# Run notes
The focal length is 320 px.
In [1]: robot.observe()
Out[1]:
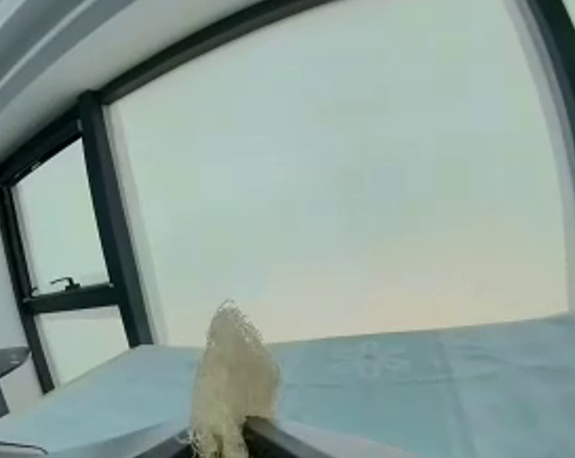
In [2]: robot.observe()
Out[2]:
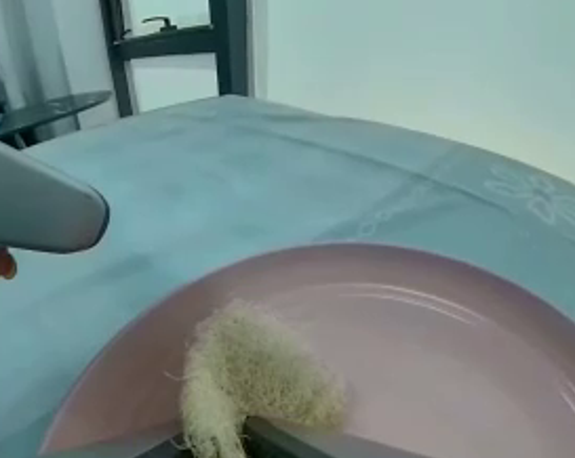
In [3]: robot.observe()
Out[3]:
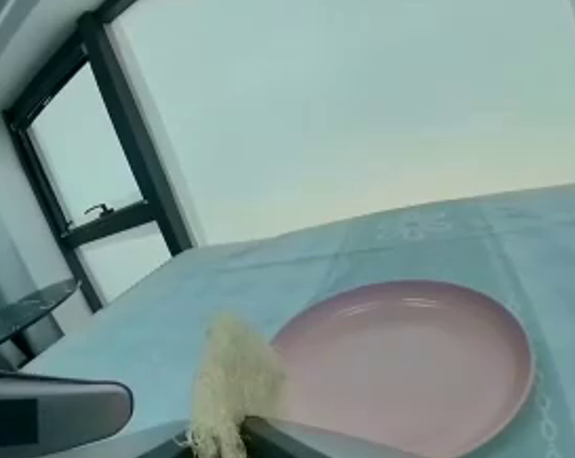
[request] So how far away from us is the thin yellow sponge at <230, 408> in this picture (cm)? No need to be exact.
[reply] 9 centimetres
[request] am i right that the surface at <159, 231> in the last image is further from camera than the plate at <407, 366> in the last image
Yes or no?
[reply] yes
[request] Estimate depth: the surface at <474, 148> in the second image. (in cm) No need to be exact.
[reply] 50 centimetres
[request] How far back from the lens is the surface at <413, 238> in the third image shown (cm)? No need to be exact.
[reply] 58 centimetres
